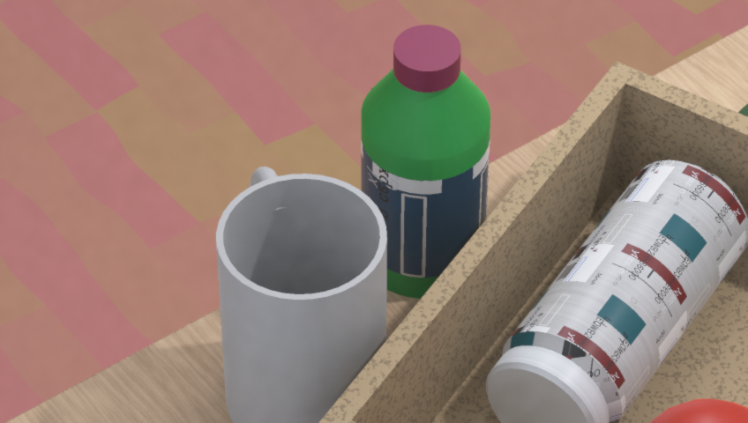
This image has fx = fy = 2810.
Measured from the camera, the mug at (298, 333) is one hundred twenty centimetres away.
In this image, the depth of the jar at (621, 300) is roughly one hundred twenty-four centimetres.
Between the bottle at (425, 157) and pixel (59, 270), the one closer to the camera is the bottle at (425, 157).
Pixel (693, 284) appears at a camera distance of one hundred twenty-six centimetres.
The distance between the camera and pixel (577, 130) comes out to one hundred twenty-nine centimetres.
From the viewpoint of this photo, pixel (14, 396) is two hundred six centimetres away.
For pixel (170, 39) versus pixel (708, 102), the deeper object is pixel (170, 39).
